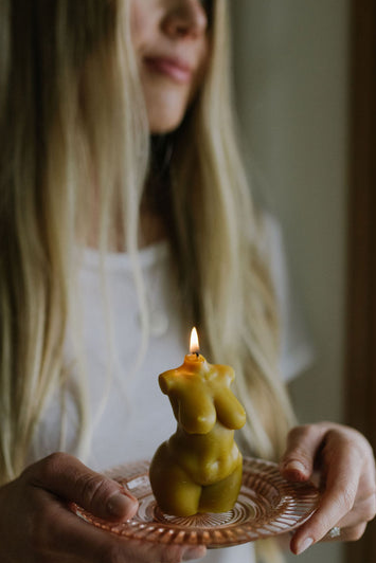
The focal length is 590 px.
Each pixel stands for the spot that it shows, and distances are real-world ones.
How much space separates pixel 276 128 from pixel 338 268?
29cm

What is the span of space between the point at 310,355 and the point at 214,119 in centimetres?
40

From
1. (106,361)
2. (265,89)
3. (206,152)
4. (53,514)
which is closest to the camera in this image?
(53,514)

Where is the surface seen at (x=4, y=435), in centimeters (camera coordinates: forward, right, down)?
(65, -20, 17)

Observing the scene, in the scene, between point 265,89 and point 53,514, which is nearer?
point 53,514

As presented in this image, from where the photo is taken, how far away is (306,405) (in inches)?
38.9

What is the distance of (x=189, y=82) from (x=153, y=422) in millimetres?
458

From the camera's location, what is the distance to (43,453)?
663mm

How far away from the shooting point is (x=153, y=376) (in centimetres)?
69

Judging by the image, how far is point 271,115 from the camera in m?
1.06

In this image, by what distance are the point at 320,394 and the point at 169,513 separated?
1.86ft

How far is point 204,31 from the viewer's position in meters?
0.82

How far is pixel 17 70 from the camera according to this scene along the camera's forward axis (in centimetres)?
80

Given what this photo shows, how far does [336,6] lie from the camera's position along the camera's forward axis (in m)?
0.92

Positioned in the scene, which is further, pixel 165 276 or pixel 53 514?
pixel 165 276

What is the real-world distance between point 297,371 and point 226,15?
1.76ft

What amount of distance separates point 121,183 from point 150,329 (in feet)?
0.64

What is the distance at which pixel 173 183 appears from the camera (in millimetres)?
855

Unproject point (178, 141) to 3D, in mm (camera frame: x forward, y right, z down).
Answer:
(872, -14, -206)

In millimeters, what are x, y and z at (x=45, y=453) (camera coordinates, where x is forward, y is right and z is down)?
(662, -162, 195)

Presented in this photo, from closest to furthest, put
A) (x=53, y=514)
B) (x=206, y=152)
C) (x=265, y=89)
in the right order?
(x=53, y=514) → (x=206, y=152) → (x=265, y=89)

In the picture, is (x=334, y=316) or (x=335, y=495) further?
(x=334, y=316)

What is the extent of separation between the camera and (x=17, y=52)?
798 millimetres
